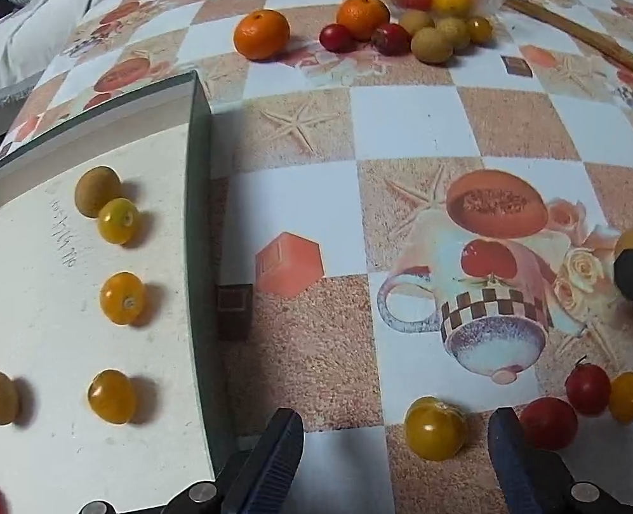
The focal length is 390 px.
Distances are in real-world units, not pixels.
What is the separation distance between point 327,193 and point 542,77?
0.603 feet

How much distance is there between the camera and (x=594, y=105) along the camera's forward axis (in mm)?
212

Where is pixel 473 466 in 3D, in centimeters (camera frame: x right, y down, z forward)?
(5.8, 8.0, 12.5)

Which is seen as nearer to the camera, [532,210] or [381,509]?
[381,509]

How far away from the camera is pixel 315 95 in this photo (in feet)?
0.743

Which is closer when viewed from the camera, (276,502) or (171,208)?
(276,502)

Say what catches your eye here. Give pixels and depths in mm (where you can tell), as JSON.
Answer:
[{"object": "yellow tomato", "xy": [437, 429], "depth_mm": 119}, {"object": "white tray", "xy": [37, 325]}]

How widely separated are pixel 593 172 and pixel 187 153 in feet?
0.708

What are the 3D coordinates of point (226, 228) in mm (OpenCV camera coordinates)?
(-44, -15, 188)

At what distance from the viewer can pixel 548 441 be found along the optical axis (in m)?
0.111

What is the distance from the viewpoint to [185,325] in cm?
16.3

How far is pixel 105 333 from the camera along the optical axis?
0.164 metres

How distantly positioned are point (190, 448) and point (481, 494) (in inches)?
4.61

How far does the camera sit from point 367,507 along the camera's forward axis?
12.3 centimetres

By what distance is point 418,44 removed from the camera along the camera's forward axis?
0.222m

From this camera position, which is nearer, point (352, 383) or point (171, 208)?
point (352, 383)

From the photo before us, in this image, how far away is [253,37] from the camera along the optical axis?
0.758 feet

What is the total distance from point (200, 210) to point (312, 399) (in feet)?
0.315
